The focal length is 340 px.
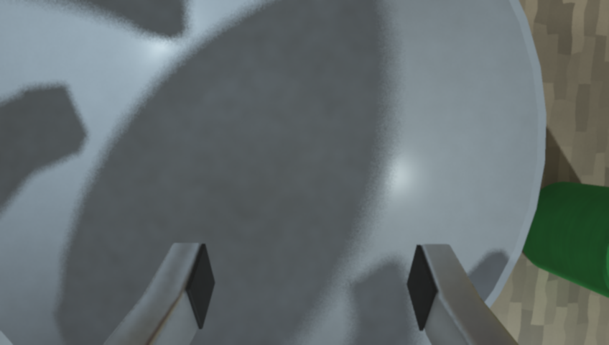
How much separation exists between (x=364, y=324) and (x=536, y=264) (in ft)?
0.412

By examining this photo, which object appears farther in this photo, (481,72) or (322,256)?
(322,256)

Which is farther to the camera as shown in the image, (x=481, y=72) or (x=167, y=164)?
(x=167, y=164)

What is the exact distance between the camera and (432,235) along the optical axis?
14.2cm

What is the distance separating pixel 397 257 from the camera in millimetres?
148

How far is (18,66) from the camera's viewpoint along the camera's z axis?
0.343 ft

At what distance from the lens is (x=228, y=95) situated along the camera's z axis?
0.159 m

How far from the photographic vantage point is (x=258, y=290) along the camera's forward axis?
0.501 feet

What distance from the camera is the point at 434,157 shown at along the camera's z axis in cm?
14.9

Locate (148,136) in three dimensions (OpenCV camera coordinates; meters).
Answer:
(-0.069, -0.016, 0.150)

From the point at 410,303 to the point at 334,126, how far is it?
3.41 inches

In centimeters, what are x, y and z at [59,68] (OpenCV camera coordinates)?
(-8.5, -3.6, 11.7)

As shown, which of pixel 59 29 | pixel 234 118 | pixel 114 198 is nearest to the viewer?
pixel 59 29

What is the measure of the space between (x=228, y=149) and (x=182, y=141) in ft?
0.070

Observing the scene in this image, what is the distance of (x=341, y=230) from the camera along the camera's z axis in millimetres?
166

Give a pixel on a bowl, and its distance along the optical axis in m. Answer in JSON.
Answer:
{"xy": [261, 159], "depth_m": 0.165}

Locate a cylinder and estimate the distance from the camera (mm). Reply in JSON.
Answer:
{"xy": [572, 234], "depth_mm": 164}

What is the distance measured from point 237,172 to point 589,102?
20.5 cm

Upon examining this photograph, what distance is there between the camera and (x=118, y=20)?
0.126 metres
